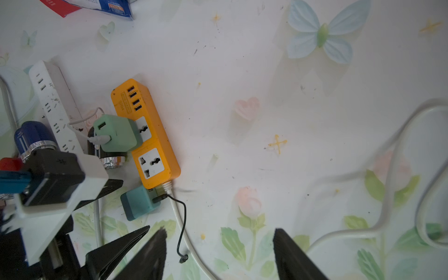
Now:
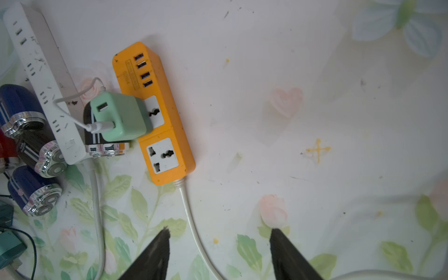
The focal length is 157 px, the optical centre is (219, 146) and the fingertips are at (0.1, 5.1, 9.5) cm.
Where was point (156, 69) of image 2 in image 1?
[144, 97]
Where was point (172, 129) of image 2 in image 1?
[158, 140]
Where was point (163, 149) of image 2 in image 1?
[151, 157]
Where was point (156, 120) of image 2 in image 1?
[145, 135]
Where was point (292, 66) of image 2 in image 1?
[248, 81]
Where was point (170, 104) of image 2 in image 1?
[156, 122]
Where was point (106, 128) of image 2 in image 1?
[104, 140]
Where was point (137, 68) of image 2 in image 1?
[130, 97]
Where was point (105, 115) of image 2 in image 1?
[104, 131]
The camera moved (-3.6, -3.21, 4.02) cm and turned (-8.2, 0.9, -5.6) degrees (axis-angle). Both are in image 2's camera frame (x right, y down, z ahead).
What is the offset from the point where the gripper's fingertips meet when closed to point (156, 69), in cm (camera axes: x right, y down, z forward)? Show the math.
In image 1: (144, 97)
Lens distortion: small
Without the rotation = (144, 97) rotated by (8.2, -0.9, 5.6) degrees = (143, 63)
Shift in x = 143 − 156 = -13 px
Pixels from centre = 143 − 219 = -76 px
Depth = (focal length × move right − pixels from centre × move ahead) / shift = (157 × (-3.6) − (-76) × 4.02) / (-13) = (-565.2 − (-305.52)) / (-13) = -259.68 / (-13) = 20.0 cm
Right of the camera ≈ -8.1 cm
Down from the camera ≈ -9.0 cm
Offset = (right, down, depth) − fingertips = (-8.1, -9.0, 20.0) − (0.1, 5.1, 9.5) = (-8.2, -14.1, 10.5) cm
If I closed now, would that point be between the fingertips? no
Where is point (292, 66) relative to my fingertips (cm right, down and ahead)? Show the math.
In image 1: (248, 81)
Lens distortion: small
Without the rotation = (248, 81) rotated by (8.2, -0.9, 5.6) degrees = (255, 56)
Shift in x = 255 − 292 = -37 px
Pixels from centre = 255 − 219 = 36 px
Depth = (focal length × move right − pixels from centre × move ahead) / shift = (157 × (-3.6) − 36 × 4.02) / (-37) = (-565.2 − 144.72) / (-37) = -709.92 / (-37) = 19.2 cm
Right of the camera ≈ 8.9 cm
Down from the camera ≈ -9.1 cm
Offset = (right, down, depth) − fingertips = (8.9, -9.1, 19.2) − (0.1, 5.1, 9.5) = (8.8, -14.2, 9.7) cm
If I closed now, would that point be between the fingertips? no
